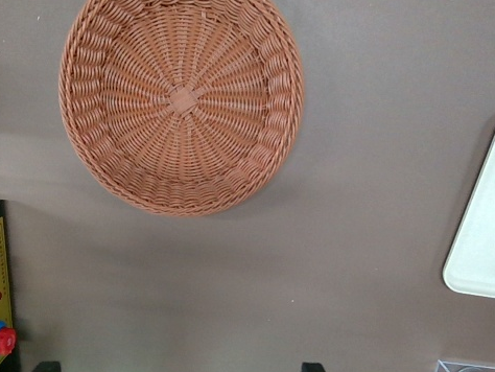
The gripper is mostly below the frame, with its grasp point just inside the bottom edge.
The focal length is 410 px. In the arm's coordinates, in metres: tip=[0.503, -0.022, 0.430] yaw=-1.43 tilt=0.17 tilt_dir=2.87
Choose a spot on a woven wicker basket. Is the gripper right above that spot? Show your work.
Woven wicker basket: pixel (181, 76)
Going straight down, the gripper lands at: (224, 182)
Gap right in the picture ≈ -0.055 m
Gap up in the picture ≈ 0.134 m
Picture right, in the arm's axes = (cos(yaw), sin(yaw)) = (cos(-1.43), sin(-1.43)) = (0.140, -0.990)
Picture up, in the arm's axes = (-sin(yaw), cos(yaw)) = (0.990, 0.140)
Move = gap right × picture right + gap up × picture up = -0.055 × (0.140, -0.990) + 0.134 × (0.990, 0.140) = (0.125, 0.073) m
Target = tip + move = (0.503, -0.022) + (0.125, 0.073) = (0.628, 0.051) m
Distance to move = √(0.125² + 0.073²) = 0.145 m
Lined up (within 0.02 m)? 0.145 ≥ 0.02, so no
